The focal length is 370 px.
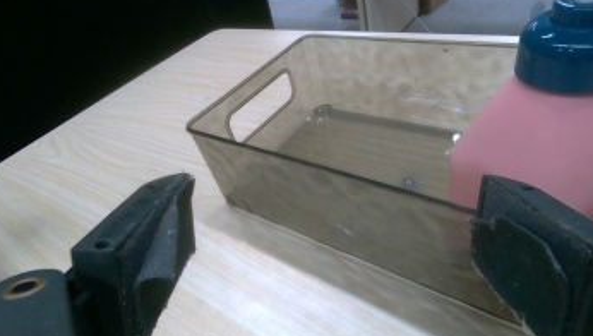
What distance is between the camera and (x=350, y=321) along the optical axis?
0.690 feet

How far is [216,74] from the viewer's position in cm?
51.6

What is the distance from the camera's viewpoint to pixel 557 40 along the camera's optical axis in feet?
0.417

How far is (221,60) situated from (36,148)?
0.884ft

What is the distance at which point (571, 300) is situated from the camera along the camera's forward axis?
0.067 meters

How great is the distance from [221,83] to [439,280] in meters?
0.380

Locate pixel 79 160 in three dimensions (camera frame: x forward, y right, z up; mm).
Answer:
(421, -246, 9)

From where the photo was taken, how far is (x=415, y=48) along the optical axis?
0.957 ft

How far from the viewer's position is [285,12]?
2761mm

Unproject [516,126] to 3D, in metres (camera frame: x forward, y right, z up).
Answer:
(0.146, 0.087, 0.017)

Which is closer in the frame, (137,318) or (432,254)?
(137,318)

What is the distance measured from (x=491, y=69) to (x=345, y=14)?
90.99 inches

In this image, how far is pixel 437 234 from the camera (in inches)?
6.81

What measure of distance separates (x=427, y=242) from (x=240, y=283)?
0.127 metres

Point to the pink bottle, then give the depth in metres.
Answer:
(564, 146), 0.134 metres

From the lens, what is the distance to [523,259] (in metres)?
0.078

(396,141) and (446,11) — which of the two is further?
(446,11)

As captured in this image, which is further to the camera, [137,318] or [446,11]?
[446,11]
